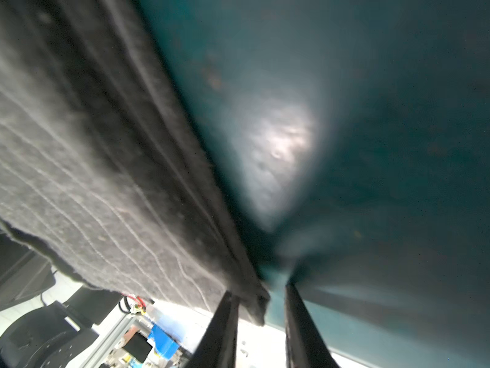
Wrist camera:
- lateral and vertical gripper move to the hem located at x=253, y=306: right by 0.0 inches, down by 0.2 inches
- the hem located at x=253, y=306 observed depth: 3.8 inches
